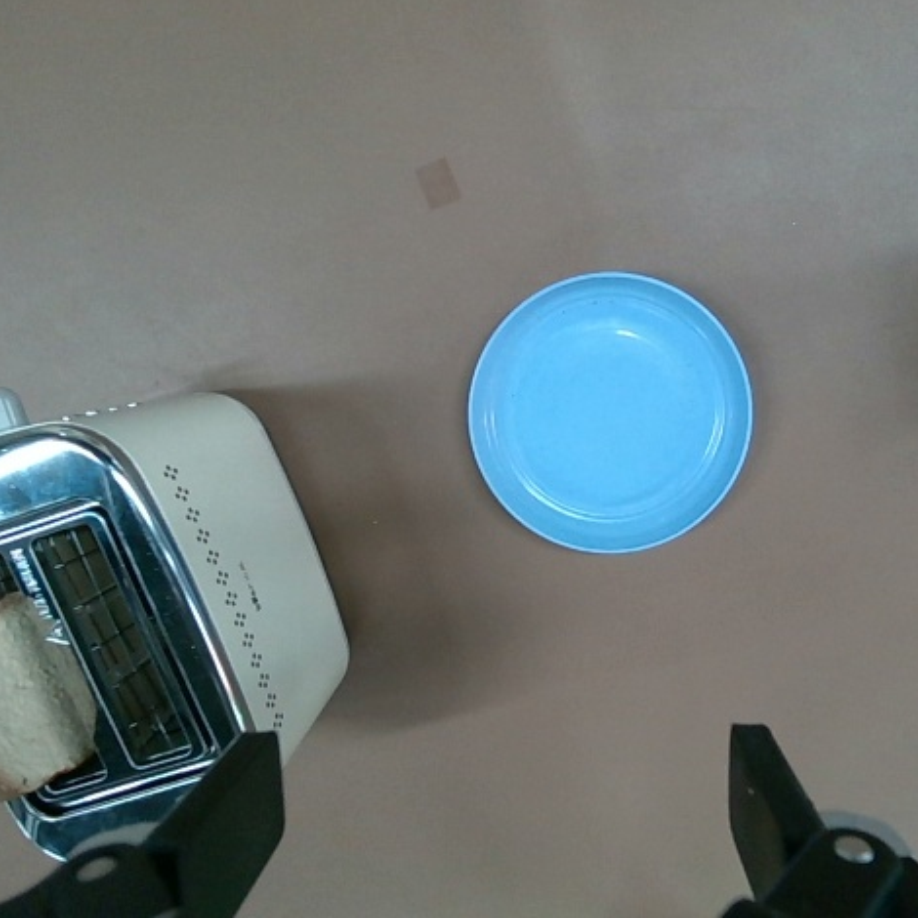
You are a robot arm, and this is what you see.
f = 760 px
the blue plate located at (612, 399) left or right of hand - Right
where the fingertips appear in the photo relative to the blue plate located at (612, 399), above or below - Below
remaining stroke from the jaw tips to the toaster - 22.8 centimetres
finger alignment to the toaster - 20.4 centimetres to the left, 0.9 centimetres up
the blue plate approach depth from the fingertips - 38.7 centimetres
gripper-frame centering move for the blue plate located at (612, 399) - 4.8 centimetres to the right, 7.0 centimetres up
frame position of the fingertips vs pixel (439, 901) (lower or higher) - Higher
